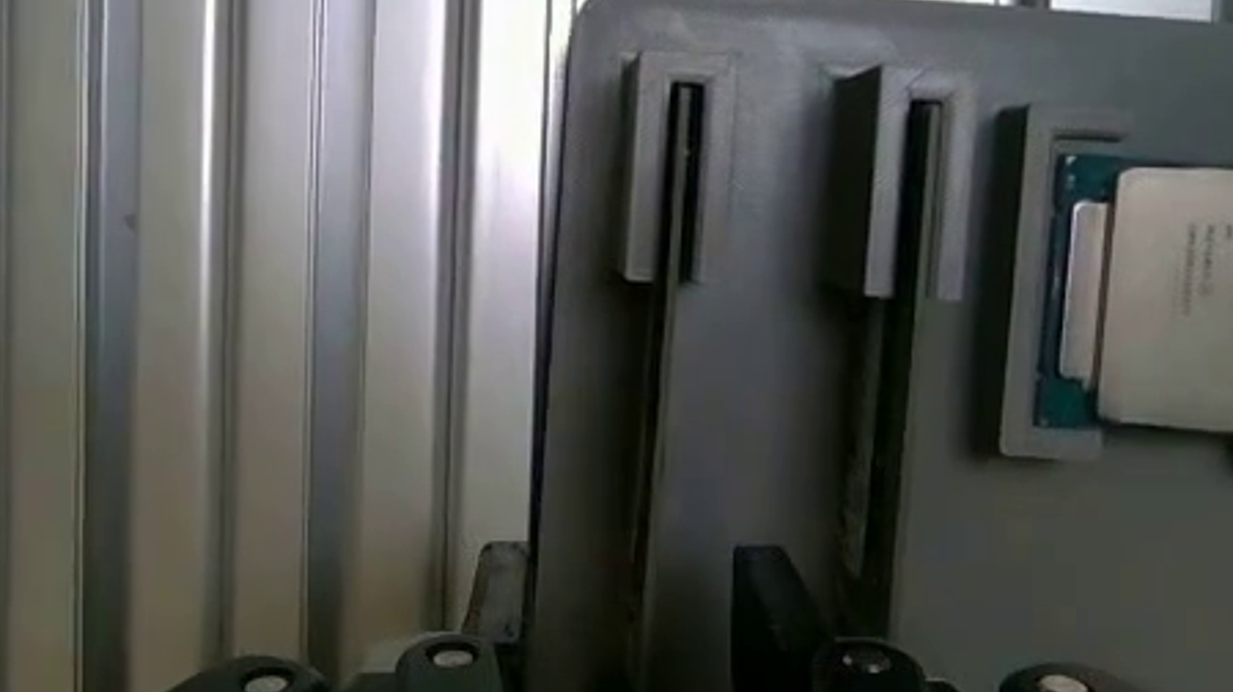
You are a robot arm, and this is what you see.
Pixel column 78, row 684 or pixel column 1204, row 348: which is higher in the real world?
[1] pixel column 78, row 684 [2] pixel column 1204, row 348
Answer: [2] pixel column 1204, row 348
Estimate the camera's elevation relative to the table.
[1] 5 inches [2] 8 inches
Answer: [2] 8 inches
